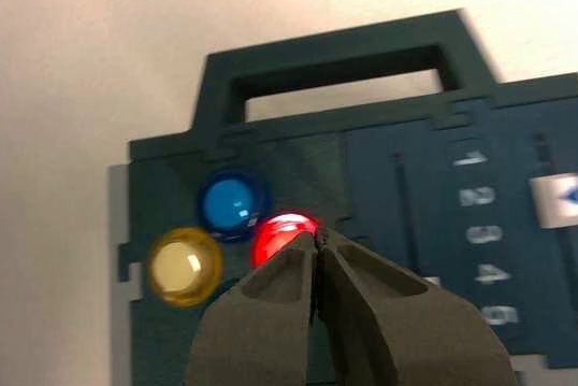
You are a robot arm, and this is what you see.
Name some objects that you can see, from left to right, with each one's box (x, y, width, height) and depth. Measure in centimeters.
yellow button: [147, 227, 75, 79]; 18.7 cm
blue button: [202, 178, 52, 52]; 18.8 cm

